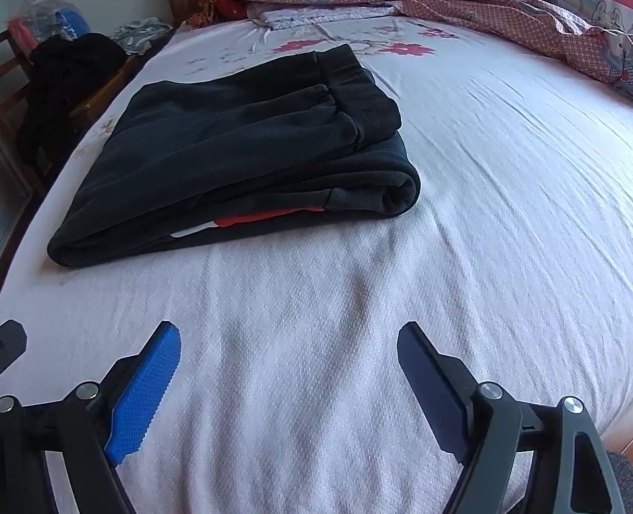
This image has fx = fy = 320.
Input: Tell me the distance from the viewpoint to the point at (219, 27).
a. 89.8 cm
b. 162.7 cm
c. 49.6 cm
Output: a
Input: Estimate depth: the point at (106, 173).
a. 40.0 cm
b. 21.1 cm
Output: b
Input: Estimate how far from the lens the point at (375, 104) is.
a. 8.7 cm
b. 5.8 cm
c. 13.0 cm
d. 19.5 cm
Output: d
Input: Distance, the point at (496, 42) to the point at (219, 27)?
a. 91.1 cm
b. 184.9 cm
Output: a
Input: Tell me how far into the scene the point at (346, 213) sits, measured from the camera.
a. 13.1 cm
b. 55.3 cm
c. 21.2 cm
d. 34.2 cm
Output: c
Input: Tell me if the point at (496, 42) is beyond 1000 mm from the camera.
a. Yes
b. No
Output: b
